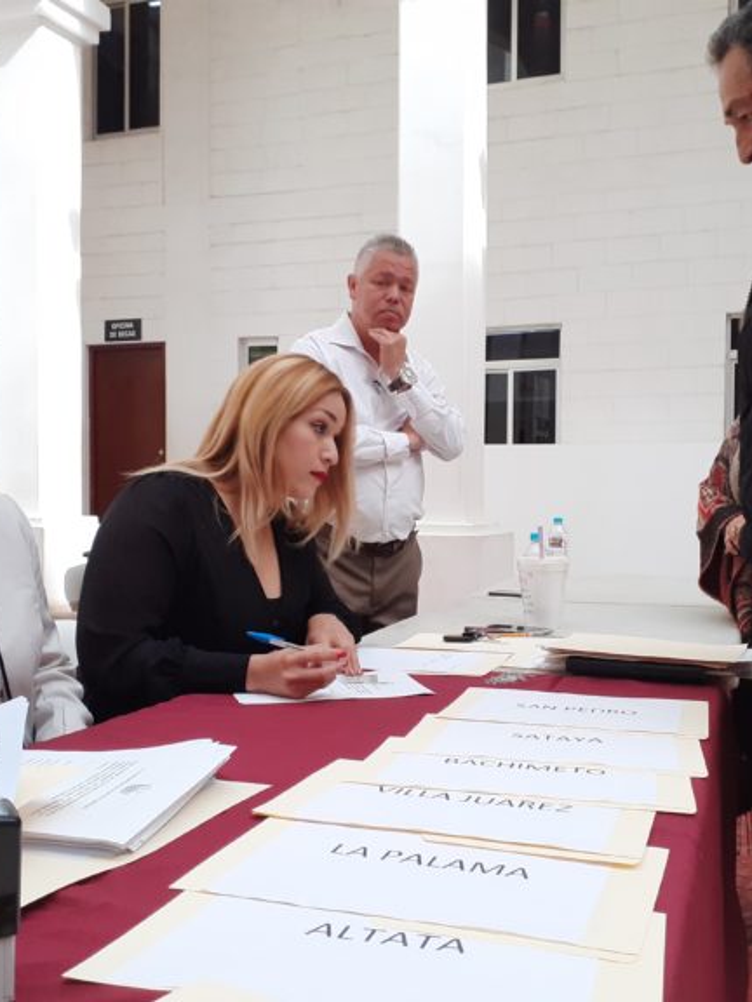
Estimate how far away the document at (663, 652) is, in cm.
174.5
